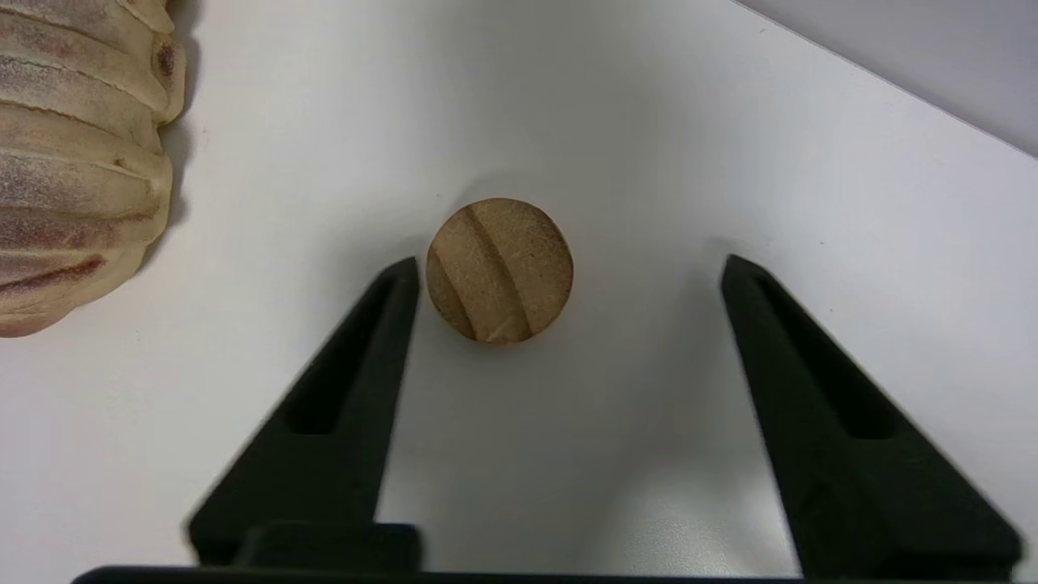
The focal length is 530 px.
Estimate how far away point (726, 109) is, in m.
0.140
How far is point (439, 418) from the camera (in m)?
0.136
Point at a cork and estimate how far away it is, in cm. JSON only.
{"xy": [499, 266], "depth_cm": 11.7}
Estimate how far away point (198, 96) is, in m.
0.144
